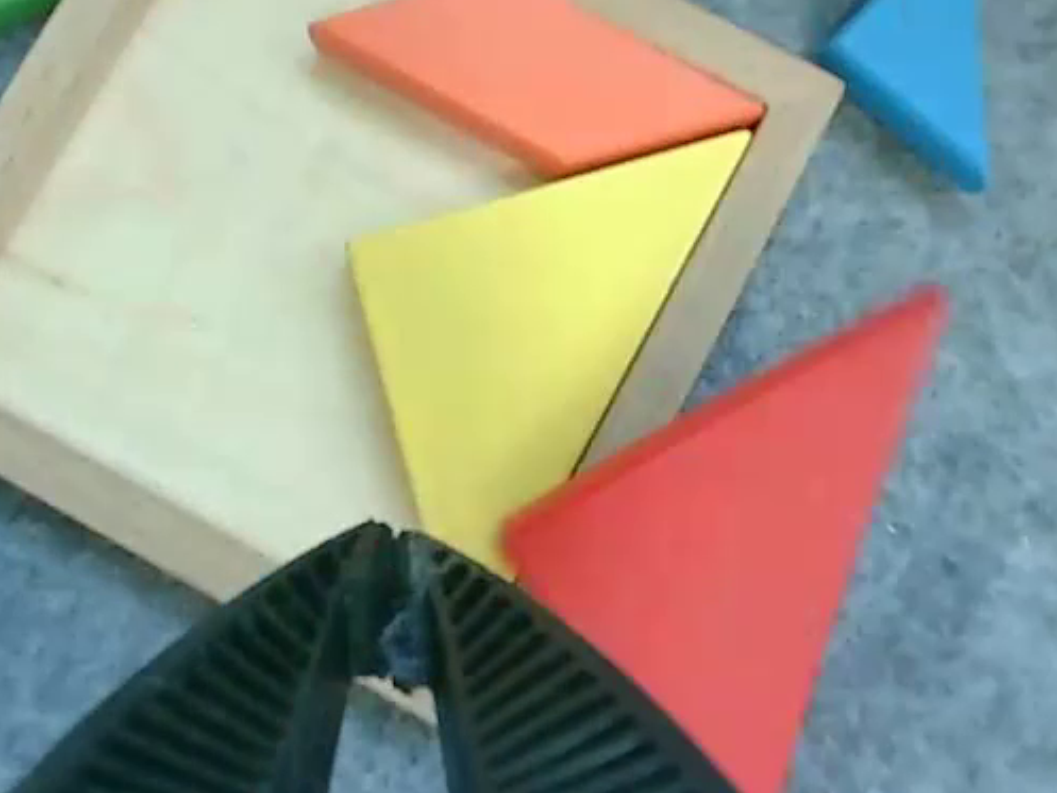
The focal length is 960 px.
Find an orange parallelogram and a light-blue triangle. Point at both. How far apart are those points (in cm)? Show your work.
Orange parallelogram: pixel (526, 62), depth ≈ 18.2 cm
Light-blue triangle: pixel (919, 39), depth ≈ 18.0 cm
Difference in the image plane ≈ 7.3 cm
Depth difference = 18.2 − 18.0 = 0.2 cm
Total distance = √(difference in the image plane² + depth difference²) = √(7.3² + 0.2²) = 7.3 cm
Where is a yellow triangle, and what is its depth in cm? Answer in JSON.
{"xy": [526, 315], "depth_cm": 17.5}
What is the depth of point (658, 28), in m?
0.183
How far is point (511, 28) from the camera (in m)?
0.183
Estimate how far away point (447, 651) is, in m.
0.103
